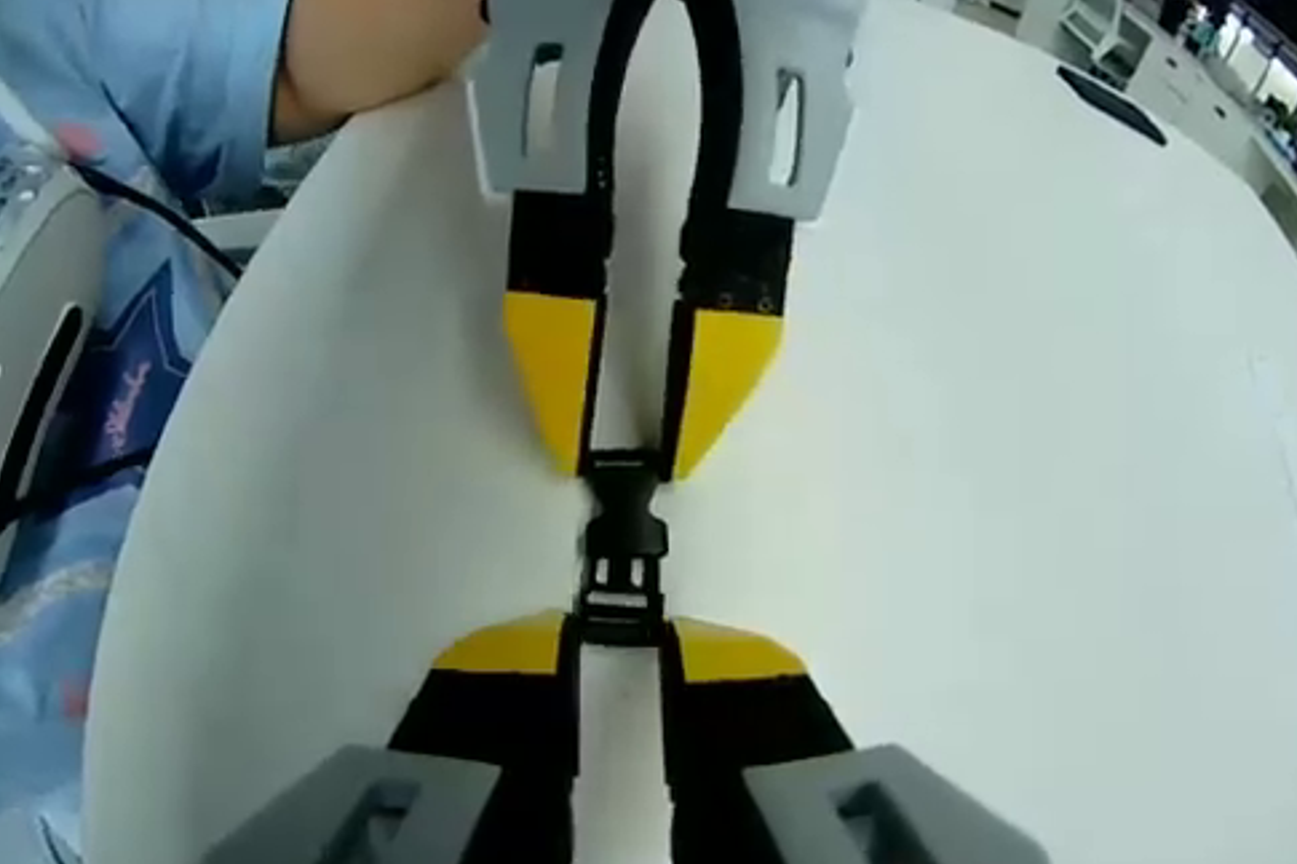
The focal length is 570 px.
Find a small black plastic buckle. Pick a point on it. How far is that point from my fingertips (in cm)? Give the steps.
Where the fingertips would meet: at (670, 606), depth ≈ 12.8 cm
Small black plastic buckle: at (616, 605), depth ≈ 12.7 cm
Ahead = object depth - fingertip depth = 12.7 - 12.8 = -0.1 cm
Right of the fingertips ≈ -1.3 cm
Down from the fingertips ≈ -0.1 cm
Distance = √(ahead² + right² + down²) = √((-0.1)² + (-1.3)² + (-0.1)²) = 1.3 cm
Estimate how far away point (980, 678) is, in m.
0.118
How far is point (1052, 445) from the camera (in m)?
0.159
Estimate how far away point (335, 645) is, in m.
0.118
